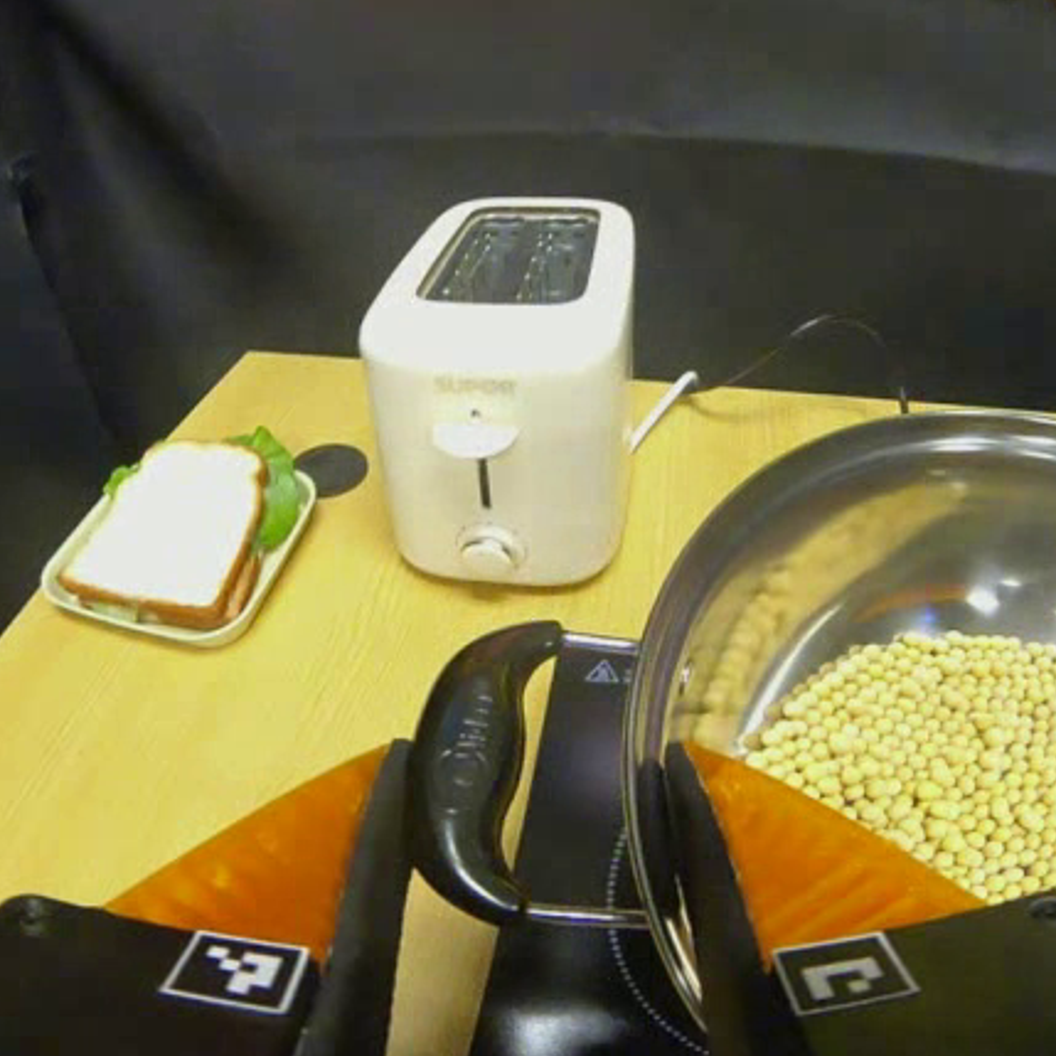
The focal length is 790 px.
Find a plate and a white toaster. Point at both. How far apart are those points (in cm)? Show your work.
Plate: pixel (193, 636), depth ≈ 33.0 cm
White toaster: pixel (500, 323), depth ≈ 32.8 cm
Offset in the image plane ≈ 22.0 cm
Depth offset = 33.0 − 32.8 = 0.2 cm
Straight-line distance = √(offset in the image plane² + depth offset²) = √(22.0² + 0.2²) = 22.0 cm
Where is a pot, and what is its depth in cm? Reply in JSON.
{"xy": [1025, 525], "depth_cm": 22.1}
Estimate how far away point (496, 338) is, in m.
0.319
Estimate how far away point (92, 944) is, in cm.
5.7
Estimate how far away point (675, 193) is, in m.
0.574
